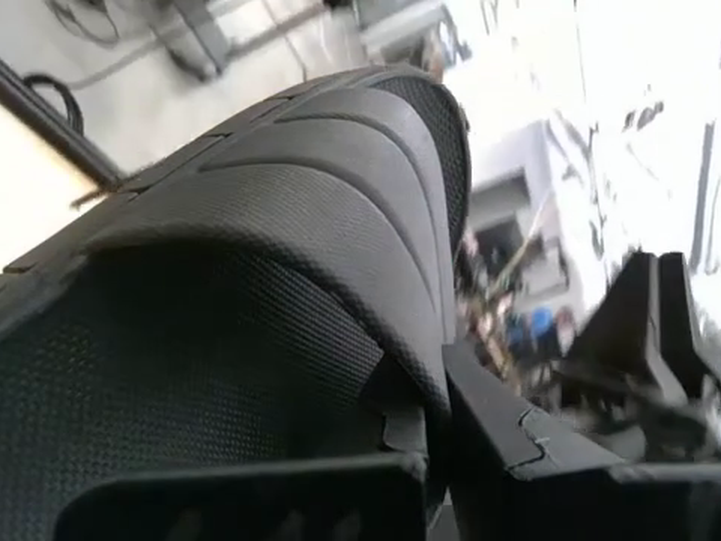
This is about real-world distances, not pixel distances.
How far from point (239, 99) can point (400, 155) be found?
3.610 metres

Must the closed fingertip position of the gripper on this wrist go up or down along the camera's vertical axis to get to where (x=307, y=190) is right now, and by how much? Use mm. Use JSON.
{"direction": "up", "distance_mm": 34}

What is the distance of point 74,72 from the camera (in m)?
1.907

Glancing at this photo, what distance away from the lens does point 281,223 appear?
76mm

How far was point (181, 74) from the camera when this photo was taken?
2.799m

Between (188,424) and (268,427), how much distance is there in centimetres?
2.1

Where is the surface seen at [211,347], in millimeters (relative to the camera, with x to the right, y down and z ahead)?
(-35, 18, 117)

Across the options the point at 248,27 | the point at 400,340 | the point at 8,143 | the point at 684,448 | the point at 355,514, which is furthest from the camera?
the point at 248,27

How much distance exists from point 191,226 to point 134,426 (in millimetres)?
56

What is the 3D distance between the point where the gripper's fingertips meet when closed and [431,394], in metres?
0.029

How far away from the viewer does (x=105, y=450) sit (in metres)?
0.102

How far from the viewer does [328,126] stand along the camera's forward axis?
0.352 ft

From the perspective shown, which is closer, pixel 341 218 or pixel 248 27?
pixel 341 218

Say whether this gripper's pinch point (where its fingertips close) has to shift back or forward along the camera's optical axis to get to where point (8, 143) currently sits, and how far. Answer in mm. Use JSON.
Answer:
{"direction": "forward", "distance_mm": 358}

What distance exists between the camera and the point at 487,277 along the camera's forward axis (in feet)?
15.096

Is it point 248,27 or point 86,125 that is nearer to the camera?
point 86,125

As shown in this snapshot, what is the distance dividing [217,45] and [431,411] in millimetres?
3343

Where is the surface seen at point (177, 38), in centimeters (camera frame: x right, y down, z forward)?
(-102.1, -130.4, 277.8)

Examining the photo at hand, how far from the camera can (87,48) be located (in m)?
2.041

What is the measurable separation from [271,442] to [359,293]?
68mm

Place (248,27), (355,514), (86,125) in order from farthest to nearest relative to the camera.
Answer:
(248,27)
(86,125)
(355,514)

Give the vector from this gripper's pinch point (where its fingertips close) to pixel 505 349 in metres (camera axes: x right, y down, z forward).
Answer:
(1.631, 0.873, 5.310)

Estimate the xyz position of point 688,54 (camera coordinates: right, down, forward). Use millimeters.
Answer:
(2236, -1470, 3177)

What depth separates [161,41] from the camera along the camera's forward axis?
267.3 centimetres

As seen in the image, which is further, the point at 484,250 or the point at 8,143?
the point at 484,250

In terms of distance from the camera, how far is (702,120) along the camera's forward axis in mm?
3324

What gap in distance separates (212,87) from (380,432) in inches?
133.03
